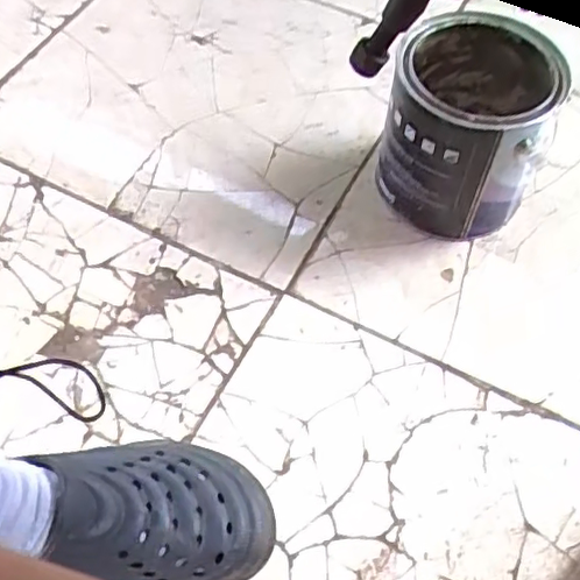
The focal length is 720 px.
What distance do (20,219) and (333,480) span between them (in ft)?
1.282

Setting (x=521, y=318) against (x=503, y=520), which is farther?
(x=521, y=318)

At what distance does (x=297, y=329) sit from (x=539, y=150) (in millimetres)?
258

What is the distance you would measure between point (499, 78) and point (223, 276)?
318mm

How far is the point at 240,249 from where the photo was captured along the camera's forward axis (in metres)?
0.686

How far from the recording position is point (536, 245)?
27.18 inches

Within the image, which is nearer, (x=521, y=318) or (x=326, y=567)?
(x=326, y=567)

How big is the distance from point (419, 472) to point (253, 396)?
15.3 cm

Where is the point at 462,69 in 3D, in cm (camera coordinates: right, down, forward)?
(15.8, -20.1, 65.4)

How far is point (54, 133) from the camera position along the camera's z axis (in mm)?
773

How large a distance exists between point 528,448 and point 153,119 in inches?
19.53

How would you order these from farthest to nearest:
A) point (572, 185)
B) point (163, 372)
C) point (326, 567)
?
1. point (572, 185)
2. point (163, 372)
3. point (326, 567)

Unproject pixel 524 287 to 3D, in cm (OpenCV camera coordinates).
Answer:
(22.0, -0.3, 66.9)

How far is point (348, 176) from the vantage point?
2.395 ft

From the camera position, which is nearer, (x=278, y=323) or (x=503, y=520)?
(x=503, y=520)

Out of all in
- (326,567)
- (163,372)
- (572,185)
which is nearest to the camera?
(326,567)

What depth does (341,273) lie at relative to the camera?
68.2 cm

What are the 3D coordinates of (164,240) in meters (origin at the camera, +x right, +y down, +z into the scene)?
(-0.121, -0.048, 0.692)

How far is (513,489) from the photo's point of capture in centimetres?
57.5

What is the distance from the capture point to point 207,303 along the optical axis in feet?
2.177

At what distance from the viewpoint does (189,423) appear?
606mm

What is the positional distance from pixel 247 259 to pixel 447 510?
28.9 cm

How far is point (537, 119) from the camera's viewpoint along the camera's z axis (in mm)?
565
